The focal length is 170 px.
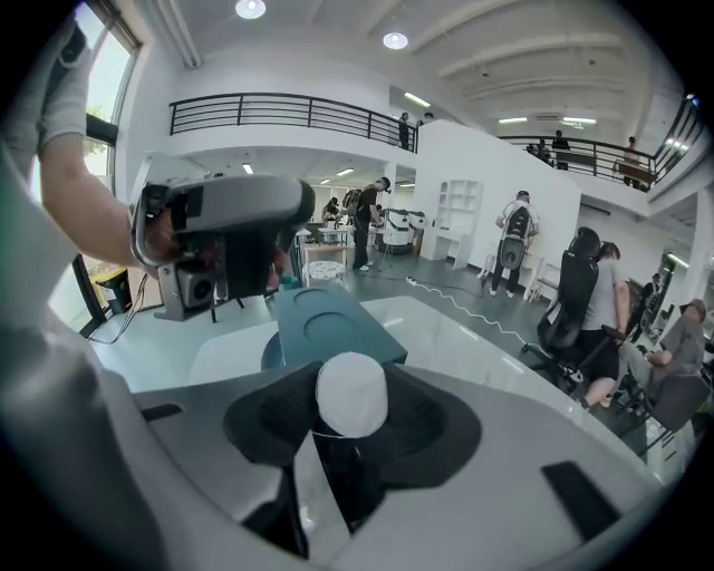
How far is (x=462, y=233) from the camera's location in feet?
9.947

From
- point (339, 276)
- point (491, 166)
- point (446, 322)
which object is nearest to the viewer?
point (446, 322)

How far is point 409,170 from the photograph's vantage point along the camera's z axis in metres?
4.361

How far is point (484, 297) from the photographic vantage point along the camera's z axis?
7.034ft

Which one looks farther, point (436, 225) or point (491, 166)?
point (436, 225)

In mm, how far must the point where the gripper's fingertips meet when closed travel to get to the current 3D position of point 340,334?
133

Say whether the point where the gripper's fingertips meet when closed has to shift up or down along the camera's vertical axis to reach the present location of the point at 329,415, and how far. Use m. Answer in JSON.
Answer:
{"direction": "down", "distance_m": 0.040}

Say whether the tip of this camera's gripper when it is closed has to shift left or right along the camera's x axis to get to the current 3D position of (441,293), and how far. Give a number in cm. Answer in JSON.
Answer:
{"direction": "right", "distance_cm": 122.2}

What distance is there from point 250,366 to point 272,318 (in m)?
1.473

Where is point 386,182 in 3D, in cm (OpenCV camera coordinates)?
(47.4, -152.2, 235.5)

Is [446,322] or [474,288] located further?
[474,288]

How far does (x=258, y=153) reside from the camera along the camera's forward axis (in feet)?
9.872

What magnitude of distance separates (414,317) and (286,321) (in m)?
0.347

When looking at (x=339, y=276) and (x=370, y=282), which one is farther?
(x=370, y=282)

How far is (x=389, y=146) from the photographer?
11.969 feet

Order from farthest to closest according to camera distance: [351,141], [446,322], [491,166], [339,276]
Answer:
[351,141]
[491,166]
[339,276]
[446,322]

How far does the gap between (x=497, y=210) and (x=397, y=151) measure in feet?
9.603

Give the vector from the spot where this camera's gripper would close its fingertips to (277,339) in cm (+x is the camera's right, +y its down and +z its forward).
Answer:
(-14.6, 6.2, 19.3)

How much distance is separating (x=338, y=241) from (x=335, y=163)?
2.304 meters

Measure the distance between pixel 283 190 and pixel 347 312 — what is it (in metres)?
0.213

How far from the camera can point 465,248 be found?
10.482 ft

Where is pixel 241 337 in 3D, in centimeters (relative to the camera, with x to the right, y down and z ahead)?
(-26.0, 13.0, 32.8)

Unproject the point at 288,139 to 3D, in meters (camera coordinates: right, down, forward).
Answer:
(-1.407, -2.936, 2.744)

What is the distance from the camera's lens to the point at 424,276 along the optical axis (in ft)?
9.283

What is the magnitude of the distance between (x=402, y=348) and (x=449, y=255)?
14.730 feet

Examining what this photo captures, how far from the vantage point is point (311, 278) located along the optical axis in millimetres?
1500

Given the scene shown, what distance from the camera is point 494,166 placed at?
7.575 ft
